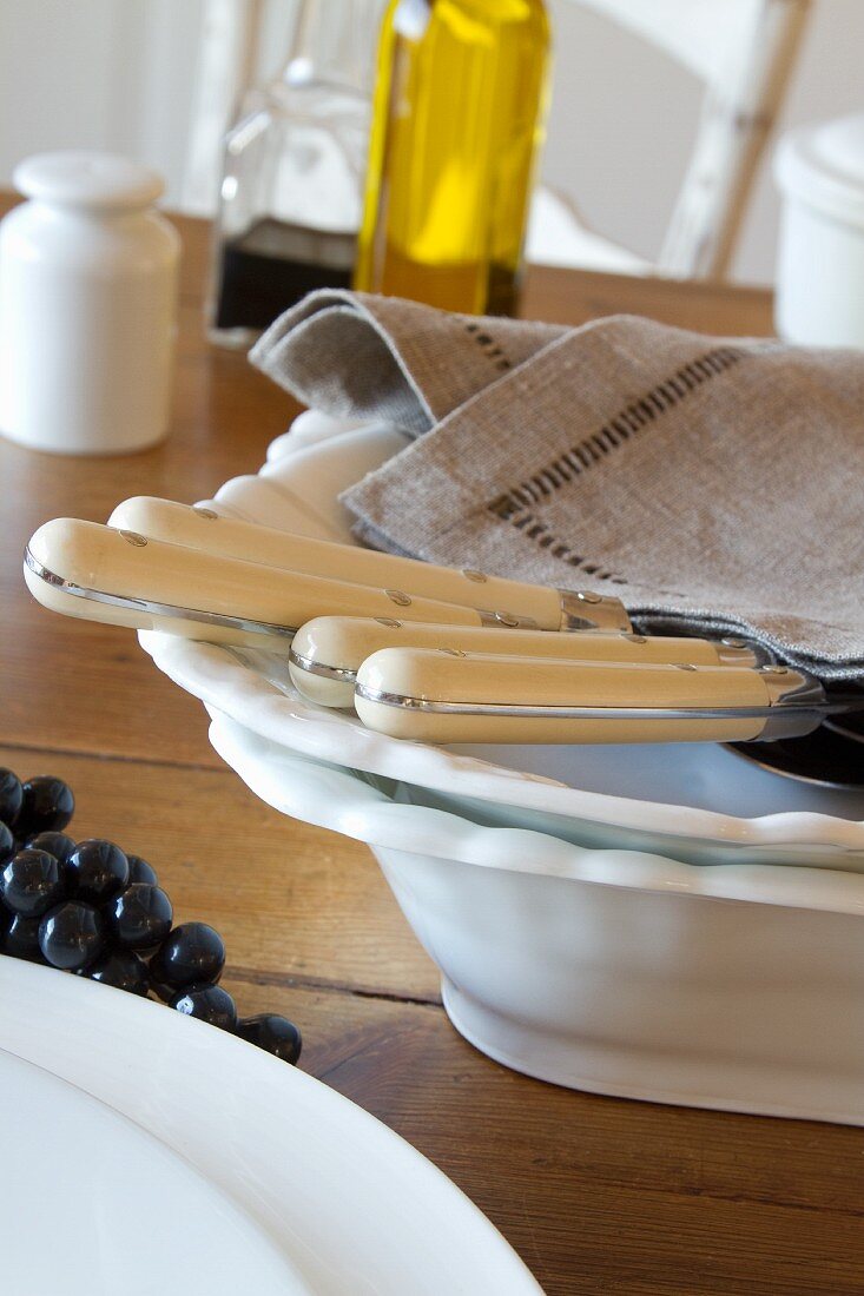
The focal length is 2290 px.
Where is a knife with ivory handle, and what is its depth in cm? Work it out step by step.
Position in the image: (365, 566)
Edges: (113, 515), (631, 627)
Size in the image = √((631 - 113)² + (627 - 515)²) = 530 px
Actual size ≈ 10.0 cm
Depth = focal length · actual size / size in the image = 2290 · 10.0 / 530 = 43.2 cm
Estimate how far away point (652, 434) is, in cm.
52.5
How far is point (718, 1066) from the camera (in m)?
0.414
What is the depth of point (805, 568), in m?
0.494
